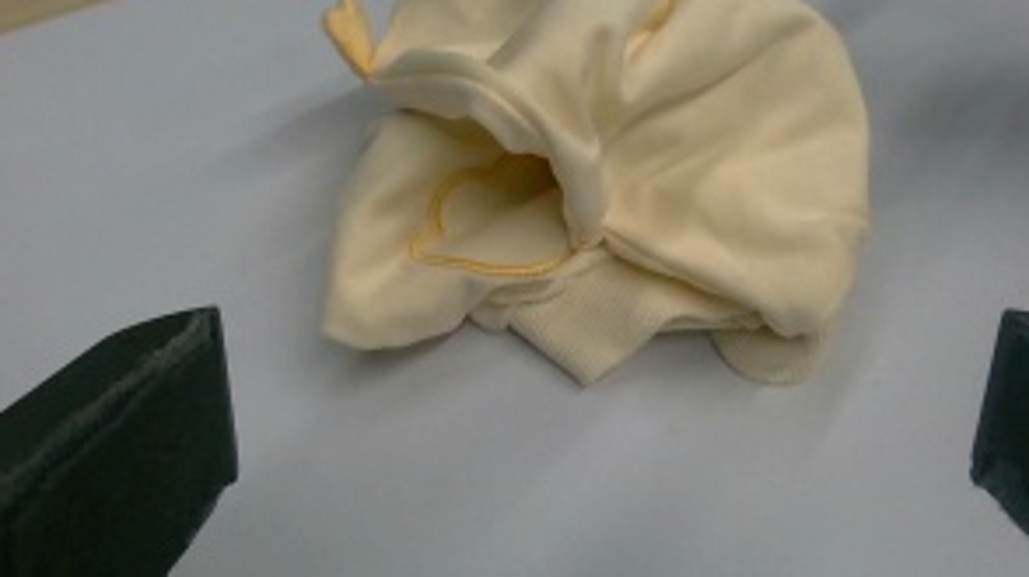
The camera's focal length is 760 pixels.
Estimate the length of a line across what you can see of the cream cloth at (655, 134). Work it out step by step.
Real size ≈ 14.8 cm
Edges: (376, 134), (866, 134)
Size in the image = 866 − 376 = 490 px
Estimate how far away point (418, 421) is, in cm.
21.4
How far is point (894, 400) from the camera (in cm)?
23.4
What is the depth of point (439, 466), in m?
0.20
